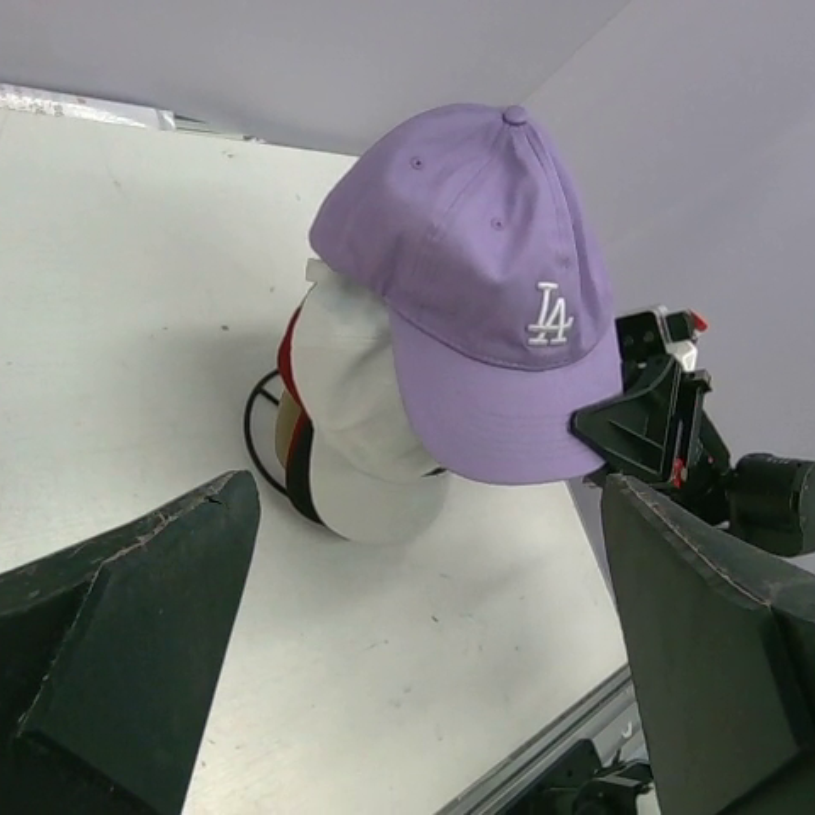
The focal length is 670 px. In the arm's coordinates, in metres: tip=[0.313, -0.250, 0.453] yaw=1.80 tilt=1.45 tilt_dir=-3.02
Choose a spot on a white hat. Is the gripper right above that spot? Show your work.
White hat: at (379, 488)
Going straight down, the gripper lands at: (27, 690)
Offset right in the picture ≈ 0.192 m
Offset up in the picture ≈ 0.161 m
Picture right, in the arm's axes = (cos(yaw), sin(yaw)) = (cos(1.80), sin(1.80)) = (-0.227, 0.974)
Picture up, in the arm's axes = (-sin(yaw), cos(yaw)) = (-0.974, -0.227)
Move = offset right · picture right + offset up · picture up = 0.192 · (-0.227, 0.974) + 0.161 · (-0.974, -0.227) = (-0.200, 0.150) m
Target = tip + move = (0.313, -0.250) + (-0.200, 0.150) = (0.113, -0.100) m
Length of the move = √((-0.200)² + 0.150²) = 0.250 m
Lined up (within 0.02 m)? 0.250 ≥ 0.02, so no
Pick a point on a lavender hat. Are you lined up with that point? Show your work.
Lavender hat: at (454, 219)
Going straight down, the gripper lands at: (27, 690)
Offset right in the picture ≈ 0.092 m
Offset up in the picture ≈ 0.225 m
Picture right, in the arm's axes = (cos(yaw), sin(yaw)) = (cos(1.80), sin(1.80)) = (-0.227, 0.974)
Picture up, in the arm's axes = (-sin(yaw), cos(yaw)) = (-0.974, -0.227)
Move = offset right · picture right + offset up · picture up = 0.092 · (-0.227, 0.974) + 0.225 · (-0.974, -0.227) = (-0.240, 0.039) m
Target = tip + move = (0.313, -0.250) + (-0.240, 0.039) = (0.073, -0.211) m
Length of the move = √((-0.240)² + 0.039²) = 0.243 m
Lined up (within 0.02 m)? 0.243 ≥ 0.02, so no
